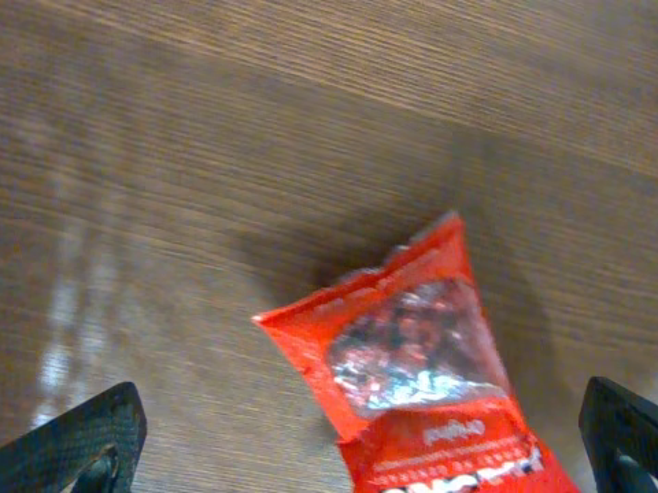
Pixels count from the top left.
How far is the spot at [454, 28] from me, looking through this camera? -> 22.1 cm
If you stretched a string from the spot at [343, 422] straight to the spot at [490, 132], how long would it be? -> 17.0 cm
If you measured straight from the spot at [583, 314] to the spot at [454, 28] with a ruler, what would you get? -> 17.2 cm
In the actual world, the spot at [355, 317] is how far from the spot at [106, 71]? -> 17.2 cm
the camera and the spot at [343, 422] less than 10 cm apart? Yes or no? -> no
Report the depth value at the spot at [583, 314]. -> 24.2 cm
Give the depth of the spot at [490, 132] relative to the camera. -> 22.8 cm
